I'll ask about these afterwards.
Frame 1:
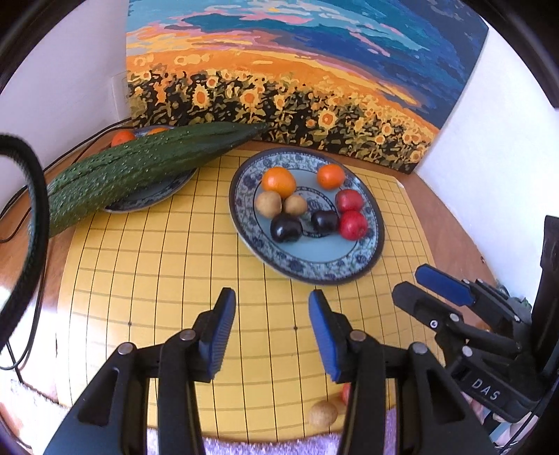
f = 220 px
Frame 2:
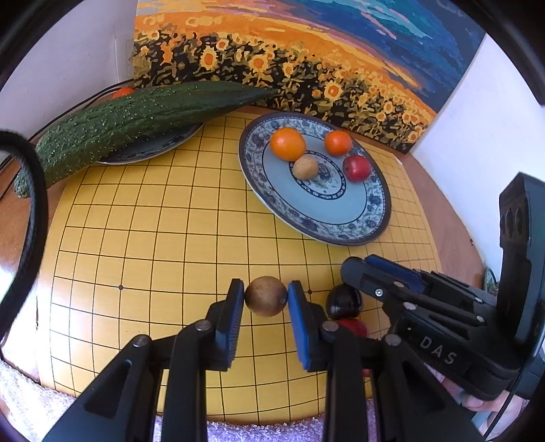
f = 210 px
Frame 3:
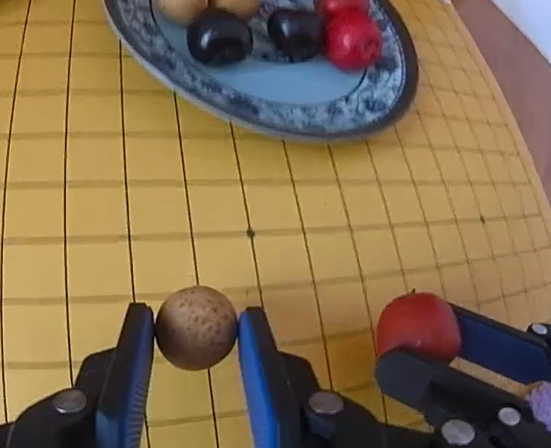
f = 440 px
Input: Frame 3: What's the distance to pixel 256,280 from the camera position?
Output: Approximately 6.6 inches.
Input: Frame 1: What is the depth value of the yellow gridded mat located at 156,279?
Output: I'd say 6.5 inches.
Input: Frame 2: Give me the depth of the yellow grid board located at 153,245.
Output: Maybe 5.5 inches.
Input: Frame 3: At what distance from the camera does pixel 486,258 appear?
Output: I'd estimate 8.8 inches.
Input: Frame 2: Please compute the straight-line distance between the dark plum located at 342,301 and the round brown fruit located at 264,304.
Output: It's about 2.4 inches.
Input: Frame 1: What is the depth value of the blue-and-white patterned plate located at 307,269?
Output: Somewhere near 7.4 inches.
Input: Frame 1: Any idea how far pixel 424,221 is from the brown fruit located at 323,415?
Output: That's roughly 12.7 inches.
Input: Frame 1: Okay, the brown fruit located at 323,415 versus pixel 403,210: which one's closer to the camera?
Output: That would be the brown fruit located at 323,415.
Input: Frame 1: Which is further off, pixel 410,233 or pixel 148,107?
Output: That would be pixel 410,233.
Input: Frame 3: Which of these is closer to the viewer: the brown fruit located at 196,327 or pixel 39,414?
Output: Pixel 39,414 is nearer.
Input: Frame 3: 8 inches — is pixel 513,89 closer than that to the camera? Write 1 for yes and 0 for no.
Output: 0
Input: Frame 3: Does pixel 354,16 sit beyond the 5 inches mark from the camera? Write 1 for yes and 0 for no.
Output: 1
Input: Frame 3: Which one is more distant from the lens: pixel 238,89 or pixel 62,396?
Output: Pixel 238,89, it's more distant.
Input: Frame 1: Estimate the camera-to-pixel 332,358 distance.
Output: Looks like 2.6 inches.
